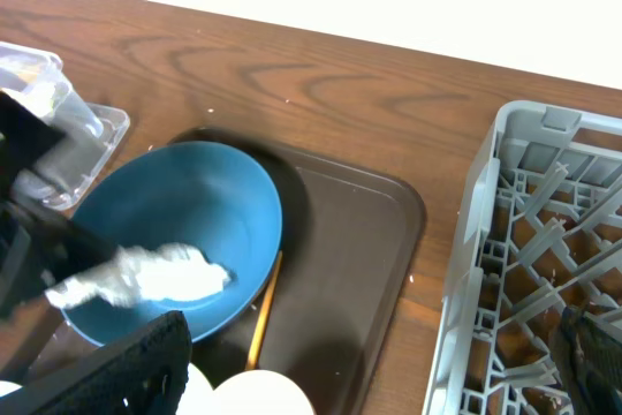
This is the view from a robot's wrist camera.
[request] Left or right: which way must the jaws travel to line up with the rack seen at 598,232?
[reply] Right
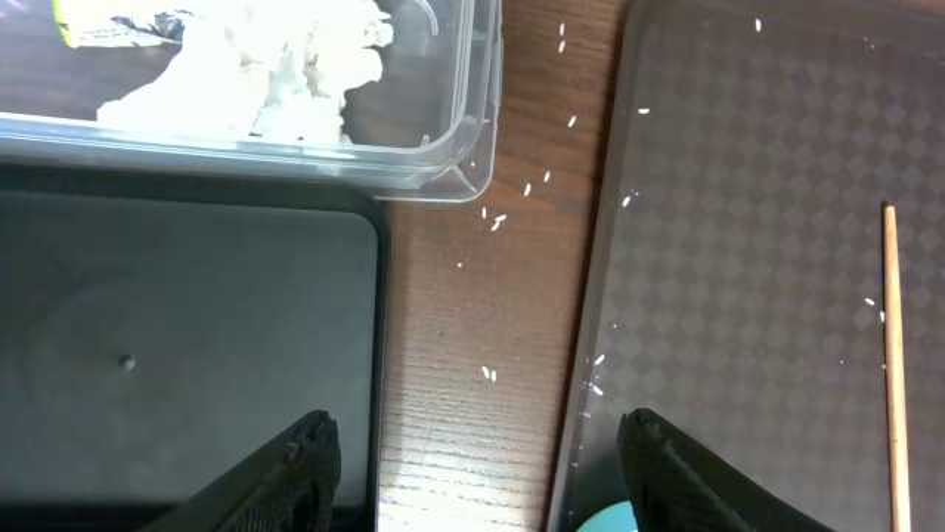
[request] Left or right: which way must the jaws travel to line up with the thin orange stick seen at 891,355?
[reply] Right
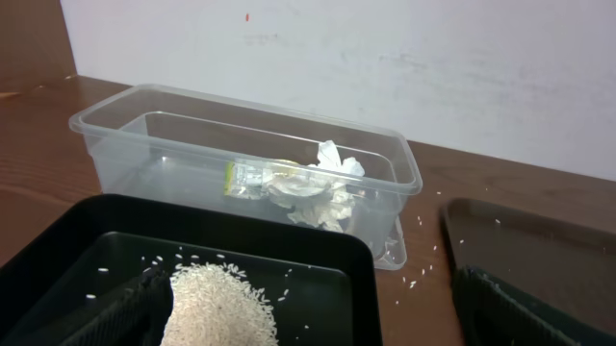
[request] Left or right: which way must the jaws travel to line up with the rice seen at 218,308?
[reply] Left
